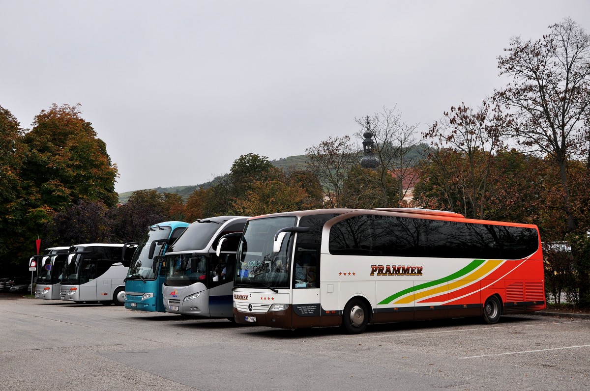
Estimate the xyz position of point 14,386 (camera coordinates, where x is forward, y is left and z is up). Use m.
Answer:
(7.40, 3.54, -2.42)

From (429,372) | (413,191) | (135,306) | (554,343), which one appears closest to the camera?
(429,372)

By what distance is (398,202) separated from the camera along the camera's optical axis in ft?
108

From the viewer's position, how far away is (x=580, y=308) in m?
20.4

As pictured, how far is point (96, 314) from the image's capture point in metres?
22.4

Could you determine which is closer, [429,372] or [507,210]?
[429,372]

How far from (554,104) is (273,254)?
533 inches

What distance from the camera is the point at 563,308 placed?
21.0 m

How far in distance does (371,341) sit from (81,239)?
3366cm

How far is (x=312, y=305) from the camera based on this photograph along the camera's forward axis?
14141mm

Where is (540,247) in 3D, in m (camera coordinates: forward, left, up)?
(19.88, -8.33, -1.78)

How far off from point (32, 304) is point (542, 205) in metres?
25.6

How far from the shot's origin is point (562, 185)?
2227 centimetres

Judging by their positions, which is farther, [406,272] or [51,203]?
[51,203]

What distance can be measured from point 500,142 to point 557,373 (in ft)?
54.6

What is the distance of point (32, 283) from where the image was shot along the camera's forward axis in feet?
142

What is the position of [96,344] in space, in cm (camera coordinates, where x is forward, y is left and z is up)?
(1183, 401, -301)

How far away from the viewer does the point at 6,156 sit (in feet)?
129

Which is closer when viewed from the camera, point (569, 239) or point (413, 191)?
point (569, 239)

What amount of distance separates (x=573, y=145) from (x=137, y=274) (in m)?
16.5

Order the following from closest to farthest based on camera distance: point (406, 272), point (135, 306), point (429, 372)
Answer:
point (429, 372)
point (406, 272)
point (135, 306)

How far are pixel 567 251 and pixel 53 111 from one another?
137 feet

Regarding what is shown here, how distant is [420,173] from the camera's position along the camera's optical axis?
33531 mm
